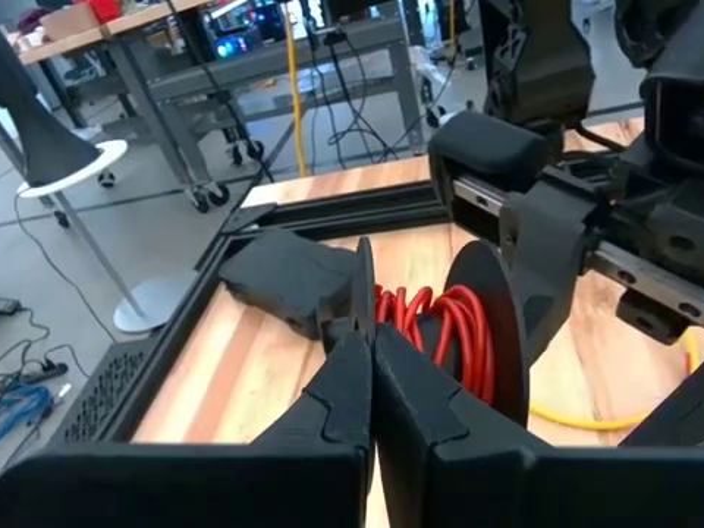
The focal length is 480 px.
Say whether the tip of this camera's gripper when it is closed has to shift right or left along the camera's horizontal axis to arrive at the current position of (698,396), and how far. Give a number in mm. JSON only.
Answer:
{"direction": "right", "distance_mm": 87}

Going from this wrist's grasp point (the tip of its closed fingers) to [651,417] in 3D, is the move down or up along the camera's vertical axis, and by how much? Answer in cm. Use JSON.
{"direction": "down", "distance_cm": 2.1}

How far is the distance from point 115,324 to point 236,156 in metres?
1.414

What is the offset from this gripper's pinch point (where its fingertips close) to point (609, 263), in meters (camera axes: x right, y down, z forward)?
(0.085, -0.020, 0.060)

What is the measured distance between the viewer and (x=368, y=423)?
0.213 feet

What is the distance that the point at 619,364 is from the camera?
1.114 feet

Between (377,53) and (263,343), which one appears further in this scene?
(377,53)

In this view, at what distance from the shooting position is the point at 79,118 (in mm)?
3192

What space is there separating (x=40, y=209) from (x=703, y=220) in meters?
4.047

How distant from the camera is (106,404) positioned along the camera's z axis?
71.3 centimetres

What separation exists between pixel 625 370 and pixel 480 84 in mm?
2766

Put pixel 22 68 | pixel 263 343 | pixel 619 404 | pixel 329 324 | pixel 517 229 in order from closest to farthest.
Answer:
pixel 517 229 < pixel 619 404 < pixel 329 324 < pixel 263 343 < pixel 22 68

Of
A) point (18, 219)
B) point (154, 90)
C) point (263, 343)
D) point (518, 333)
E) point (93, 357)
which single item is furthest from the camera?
point (18, 219)

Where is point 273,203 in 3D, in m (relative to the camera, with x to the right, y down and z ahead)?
(-0.107, -0.082, 0.641)

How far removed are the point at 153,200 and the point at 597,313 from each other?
9.722 feet

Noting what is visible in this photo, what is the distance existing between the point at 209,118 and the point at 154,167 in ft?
3.723

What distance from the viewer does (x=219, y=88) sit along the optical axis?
7.045 ft

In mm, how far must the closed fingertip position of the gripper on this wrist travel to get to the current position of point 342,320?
272

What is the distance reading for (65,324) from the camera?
2.002 m

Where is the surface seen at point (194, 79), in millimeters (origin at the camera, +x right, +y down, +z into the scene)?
(-721, -838, 2130)

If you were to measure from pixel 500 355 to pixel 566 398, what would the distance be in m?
0.258

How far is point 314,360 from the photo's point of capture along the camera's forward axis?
0.417 m

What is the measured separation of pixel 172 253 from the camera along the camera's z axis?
228.2 cm

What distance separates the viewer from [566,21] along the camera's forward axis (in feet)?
1.335

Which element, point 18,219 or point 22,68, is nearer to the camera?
point 22,68

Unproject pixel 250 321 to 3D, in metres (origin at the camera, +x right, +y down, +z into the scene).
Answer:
(-0.105, 0.060, 0.483)
